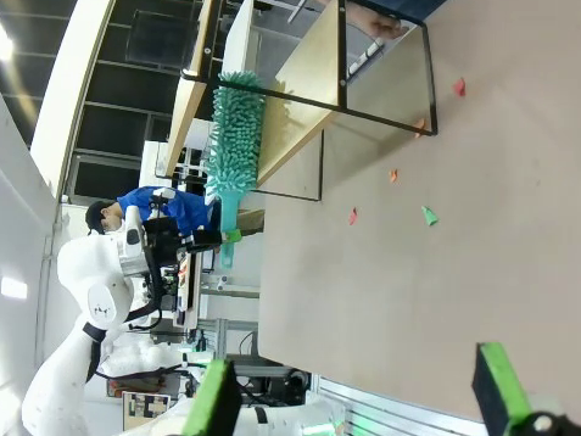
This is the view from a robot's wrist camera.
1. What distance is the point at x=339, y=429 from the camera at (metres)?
Looks like 0.967 m.
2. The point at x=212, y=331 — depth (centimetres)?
The depth is 259.4 cm.
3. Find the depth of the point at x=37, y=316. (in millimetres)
It's roughly 4601 mm from the lens.
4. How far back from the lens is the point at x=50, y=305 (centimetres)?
Estimated at 485.3 cm.
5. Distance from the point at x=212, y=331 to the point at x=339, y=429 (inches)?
Estimated: 68.5 in.
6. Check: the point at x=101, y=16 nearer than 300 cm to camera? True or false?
false
